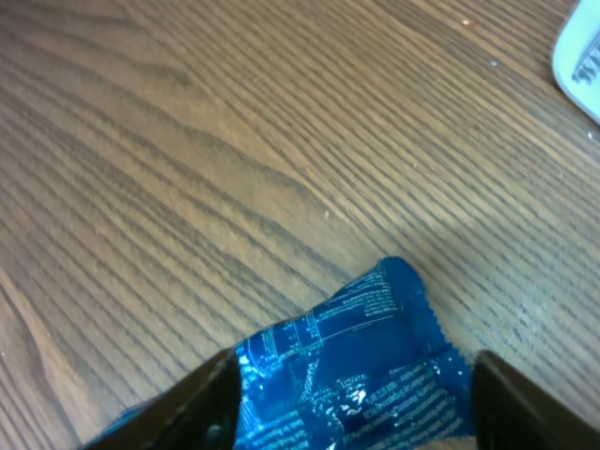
<question>how far forward along the gripper's pointing direction is the blue packet relative to the finger tips</question>
<answer>Approximately 0.9 inches.</answer>
<question>Quick one: in the hand's frame, is the blue packet up or down from the tool line, and how far?</question>
<answer>That's 0.9 inches down, gripper frame.</answer>
